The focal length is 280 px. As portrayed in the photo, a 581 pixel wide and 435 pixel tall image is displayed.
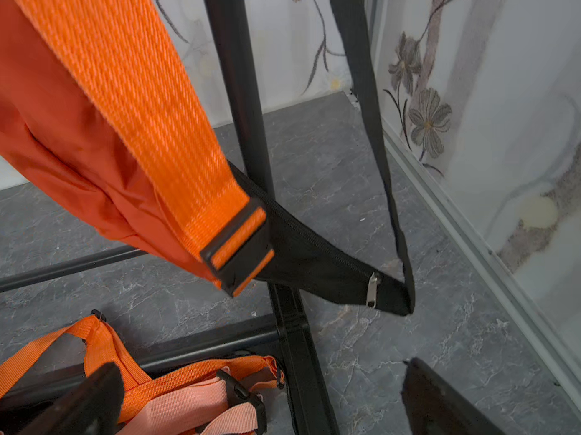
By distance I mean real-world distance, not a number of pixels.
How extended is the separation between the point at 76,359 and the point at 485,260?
0.563 metres

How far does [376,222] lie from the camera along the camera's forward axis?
1.435 ft

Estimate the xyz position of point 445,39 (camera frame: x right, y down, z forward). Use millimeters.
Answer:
(208, -227, 417)

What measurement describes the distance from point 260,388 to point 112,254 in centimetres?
30.3

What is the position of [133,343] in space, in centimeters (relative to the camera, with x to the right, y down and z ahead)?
(-20.8, 15.6, 34.9)

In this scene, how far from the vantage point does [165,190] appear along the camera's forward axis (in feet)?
0.426

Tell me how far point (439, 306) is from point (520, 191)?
16.3 cm

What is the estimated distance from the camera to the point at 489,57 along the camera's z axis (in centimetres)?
36.6

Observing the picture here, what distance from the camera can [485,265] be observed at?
0.405 meters

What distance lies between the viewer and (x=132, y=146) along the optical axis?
4.49 inches

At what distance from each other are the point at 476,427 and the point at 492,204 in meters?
0.420

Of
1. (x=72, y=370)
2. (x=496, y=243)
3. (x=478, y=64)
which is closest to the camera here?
(x=72, y=370)

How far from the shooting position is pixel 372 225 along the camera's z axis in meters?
0.435

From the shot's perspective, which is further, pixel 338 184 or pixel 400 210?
pixel 338 184

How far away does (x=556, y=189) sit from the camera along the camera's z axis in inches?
13.28

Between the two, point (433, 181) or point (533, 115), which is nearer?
point (533, 115)

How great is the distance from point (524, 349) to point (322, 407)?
0.229 m

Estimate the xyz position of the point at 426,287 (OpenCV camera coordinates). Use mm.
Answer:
(167, 82, 377)

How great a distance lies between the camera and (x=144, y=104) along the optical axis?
11.1cm

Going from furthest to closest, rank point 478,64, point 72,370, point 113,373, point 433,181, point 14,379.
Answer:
point 433,181 > point 478,64 > point 72,370 > point 14,379 > point 113,373

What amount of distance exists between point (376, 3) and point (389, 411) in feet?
1.875

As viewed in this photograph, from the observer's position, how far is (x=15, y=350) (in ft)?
1.144

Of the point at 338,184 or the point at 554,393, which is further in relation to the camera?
the point at 338,184
